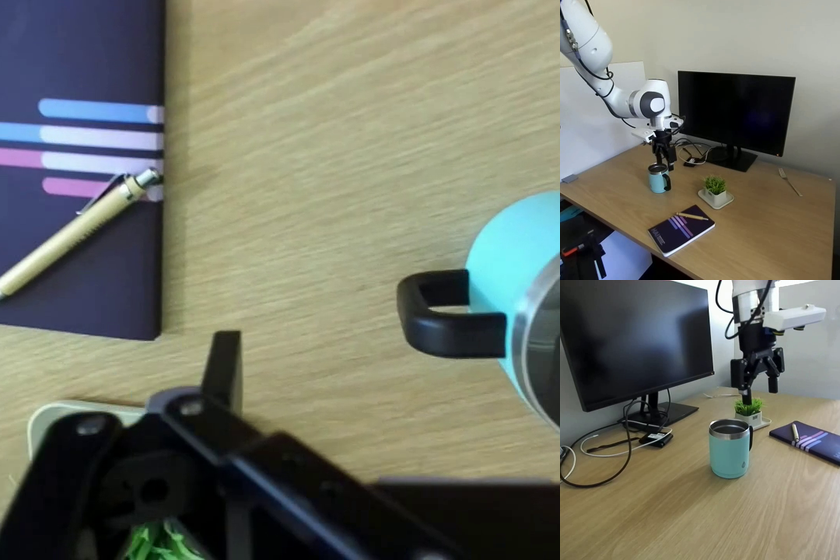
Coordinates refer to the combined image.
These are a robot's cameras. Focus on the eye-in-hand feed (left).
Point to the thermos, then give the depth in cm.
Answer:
(542, 226), 23.3 cm

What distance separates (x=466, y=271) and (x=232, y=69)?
0.524 feet

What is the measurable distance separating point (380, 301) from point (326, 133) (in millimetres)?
98

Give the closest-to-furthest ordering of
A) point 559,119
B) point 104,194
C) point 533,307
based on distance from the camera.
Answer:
point 533,307 < point 559,119 < point 104,194

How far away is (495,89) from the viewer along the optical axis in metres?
0.284

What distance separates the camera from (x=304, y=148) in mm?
305

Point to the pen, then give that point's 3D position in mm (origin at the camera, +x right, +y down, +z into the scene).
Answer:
(64, 246), at (-119, -19, 320)

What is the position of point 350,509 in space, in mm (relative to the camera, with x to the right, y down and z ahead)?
(10, 32, 80)

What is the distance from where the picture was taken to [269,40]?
29.3 centimetres

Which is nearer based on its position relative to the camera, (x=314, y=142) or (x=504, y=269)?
(x=504, y=269)

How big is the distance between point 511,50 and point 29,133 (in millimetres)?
252

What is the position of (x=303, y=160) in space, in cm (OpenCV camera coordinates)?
(1.2, -6.5, 30.6)

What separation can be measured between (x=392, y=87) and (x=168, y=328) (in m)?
0.186

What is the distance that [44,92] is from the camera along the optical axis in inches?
11.90

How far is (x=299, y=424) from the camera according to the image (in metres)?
0.350

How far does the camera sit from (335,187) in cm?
30.8

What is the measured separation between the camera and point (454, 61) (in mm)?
283

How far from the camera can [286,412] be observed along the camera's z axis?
34.9cm

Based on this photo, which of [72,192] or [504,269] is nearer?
[504,269]
